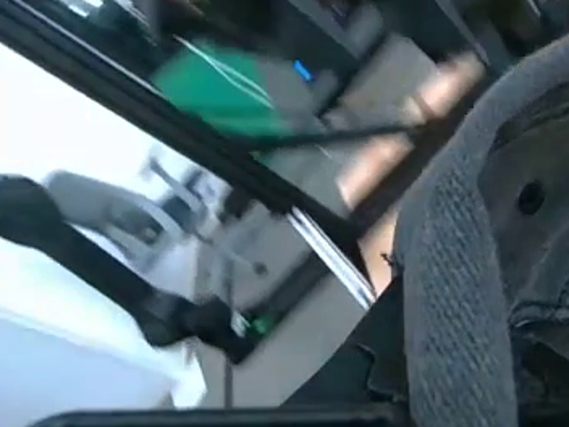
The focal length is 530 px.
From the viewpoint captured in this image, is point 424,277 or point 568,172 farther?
point 568,172

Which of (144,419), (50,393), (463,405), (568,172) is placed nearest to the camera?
(144,419)

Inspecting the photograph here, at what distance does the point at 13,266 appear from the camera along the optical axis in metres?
3.376

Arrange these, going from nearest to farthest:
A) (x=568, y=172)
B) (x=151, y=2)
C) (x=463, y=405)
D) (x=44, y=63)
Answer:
(x=463, y=405)
(x=568, y=172)
(x=151, y=2)
(x=44, y=63)

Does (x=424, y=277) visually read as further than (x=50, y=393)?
No

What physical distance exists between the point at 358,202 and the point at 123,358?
3237 mm

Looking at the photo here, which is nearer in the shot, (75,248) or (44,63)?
(44,63)

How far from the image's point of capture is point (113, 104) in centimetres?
61.9

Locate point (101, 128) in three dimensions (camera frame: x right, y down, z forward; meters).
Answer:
(-1.134, -0.539, 3.574)

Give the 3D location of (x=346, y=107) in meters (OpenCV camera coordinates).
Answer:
(0.129, -0.214, 1.056)

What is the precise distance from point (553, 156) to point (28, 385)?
3.894 meters

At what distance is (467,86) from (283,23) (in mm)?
539

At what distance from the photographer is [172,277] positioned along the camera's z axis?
3.667 meters

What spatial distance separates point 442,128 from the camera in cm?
67.7

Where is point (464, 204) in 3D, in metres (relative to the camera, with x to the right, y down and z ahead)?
(0.028, -0.001, 0.078)

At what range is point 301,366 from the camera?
0.730 m

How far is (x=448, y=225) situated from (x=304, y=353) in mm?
689

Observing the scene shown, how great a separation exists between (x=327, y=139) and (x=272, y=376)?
0.357 metres

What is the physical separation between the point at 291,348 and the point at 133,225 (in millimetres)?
2774

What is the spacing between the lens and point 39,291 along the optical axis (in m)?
3.442

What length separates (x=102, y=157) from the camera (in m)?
3.591

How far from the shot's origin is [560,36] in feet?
1.923

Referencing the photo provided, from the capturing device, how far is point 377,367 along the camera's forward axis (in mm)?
66
